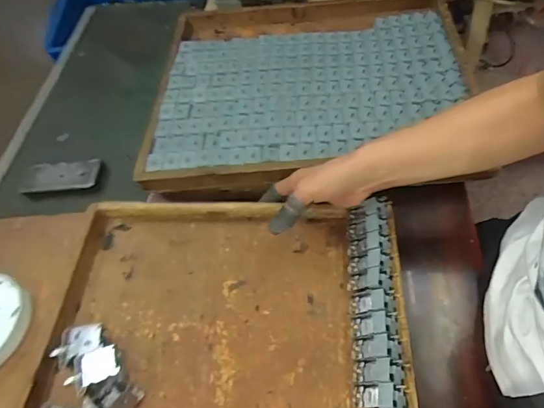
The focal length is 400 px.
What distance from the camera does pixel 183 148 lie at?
1.909 feet

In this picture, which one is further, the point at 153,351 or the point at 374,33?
the point at 374,33

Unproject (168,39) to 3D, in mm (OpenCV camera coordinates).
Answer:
(-215, -350, 880)

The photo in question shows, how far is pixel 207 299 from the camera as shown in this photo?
49.7 cm

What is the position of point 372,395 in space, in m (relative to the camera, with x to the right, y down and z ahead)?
(0.101, 0.191, 0.399)

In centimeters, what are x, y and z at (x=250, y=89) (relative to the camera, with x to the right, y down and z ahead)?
(-3.1, -17.7, 62.5)

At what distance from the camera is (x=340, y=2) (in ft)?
2.363

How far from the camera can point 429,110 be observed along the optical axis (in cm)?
55.9

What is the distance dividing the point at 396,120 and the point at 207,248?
31.6 cm

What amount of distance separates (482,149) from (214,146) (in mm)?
353

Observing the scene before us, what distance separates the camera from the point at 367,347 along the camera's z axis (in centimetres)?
42.6

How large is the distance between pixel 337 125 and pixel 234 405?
372 mm

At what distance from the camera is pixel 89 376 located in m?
0.446

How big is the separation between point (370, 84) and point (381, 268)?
0.304m

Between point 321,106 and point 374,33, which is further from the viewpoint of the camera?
point 374,33

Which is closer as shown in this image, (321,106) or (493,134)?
(493,134)

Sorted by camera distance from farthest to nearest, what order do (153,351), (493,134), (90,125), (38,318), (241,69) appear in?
(90,125) → (241,69) → (38,318) → (153,351) → (493,134)

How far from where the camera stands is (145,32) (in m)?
0.899

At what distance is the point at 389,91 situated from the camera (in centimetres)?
58.6

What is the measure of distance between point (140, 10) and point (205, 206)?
22.97 inches

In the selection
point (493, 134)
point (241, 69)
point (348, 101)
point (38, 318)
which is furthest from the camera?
point (241, 69)

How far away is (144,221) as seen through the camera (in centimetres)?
55.8

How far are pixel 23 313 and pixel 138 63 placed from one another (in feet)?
1.738
